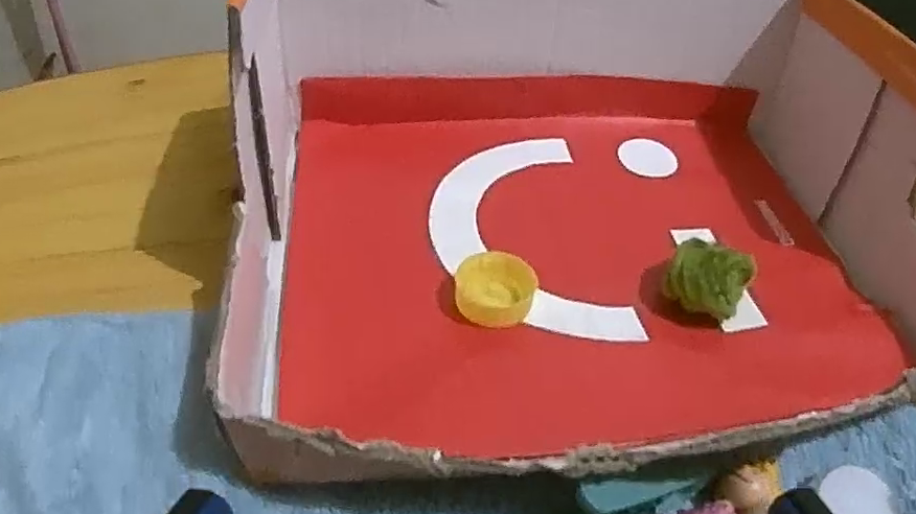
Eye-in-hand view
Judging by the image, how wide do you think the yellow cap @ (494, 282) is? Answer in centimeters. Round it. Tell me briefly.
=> The estimated width of the yellow cap @ (494, 282) is 3 cm.
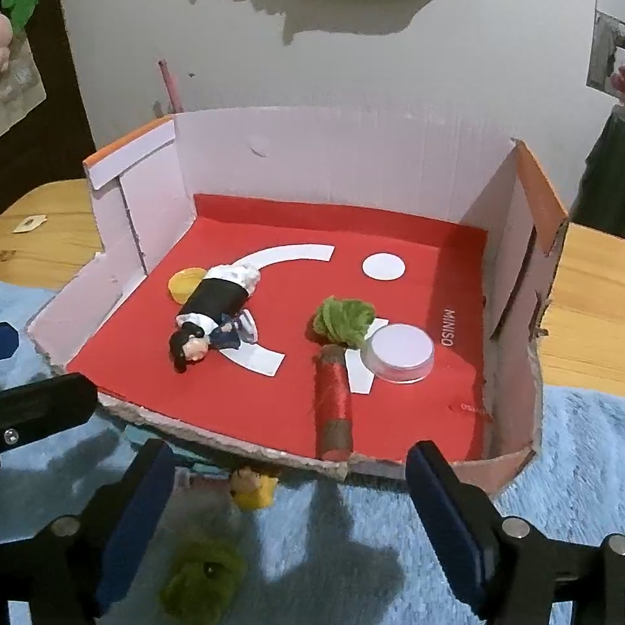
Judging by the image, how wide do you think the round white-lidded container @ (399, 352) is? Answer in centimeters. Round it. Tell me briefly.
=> The estimated width of the round white-lidded container @ (399, 352) is 4 cm.
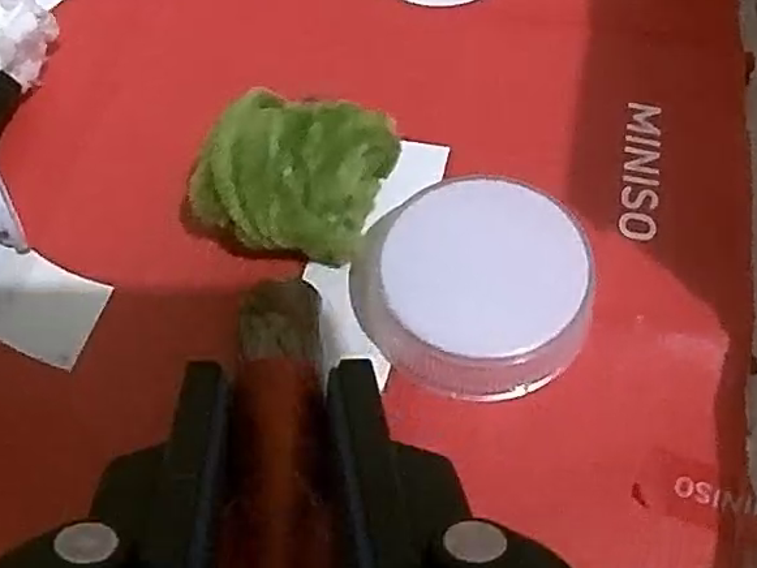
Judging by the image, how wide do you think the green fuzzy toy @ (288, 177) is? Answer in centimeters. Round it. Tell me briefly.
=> The estimated width of the green fuzzy toy @ (288, 177) is 3 cm.
